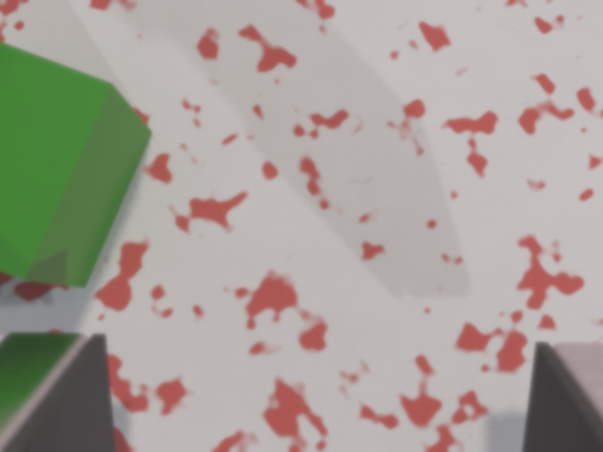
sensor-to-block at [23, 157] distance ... 4.1 in
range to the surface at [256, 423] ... 4.9 in
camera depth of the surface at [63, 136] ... 4.1 in
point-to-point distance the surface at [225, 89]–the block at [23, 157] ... 1.7 in
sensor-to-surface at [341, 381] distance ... 4.9 in
